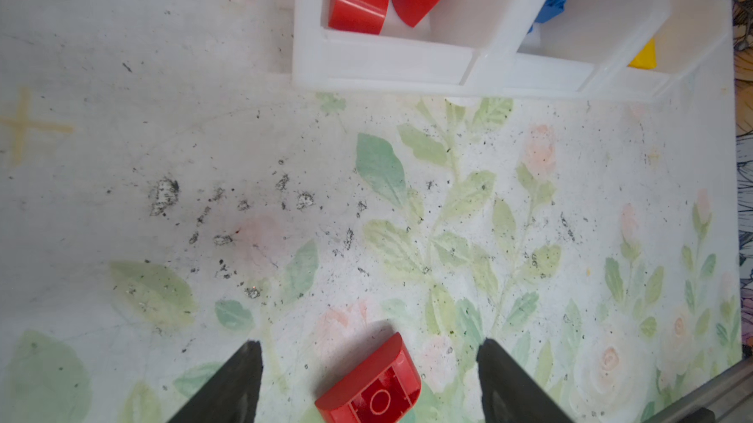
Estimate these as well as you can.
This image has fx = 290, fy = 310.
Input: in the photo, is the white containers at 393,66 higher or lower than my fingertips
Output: higher
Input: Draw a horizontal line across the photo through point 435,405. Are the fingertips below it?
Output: no
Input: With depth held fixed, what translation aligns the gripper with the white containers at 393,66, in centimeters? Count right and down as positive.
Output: 1.1, -7.8
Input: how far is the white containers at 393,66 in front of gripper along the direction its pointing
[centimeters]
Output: 10.1
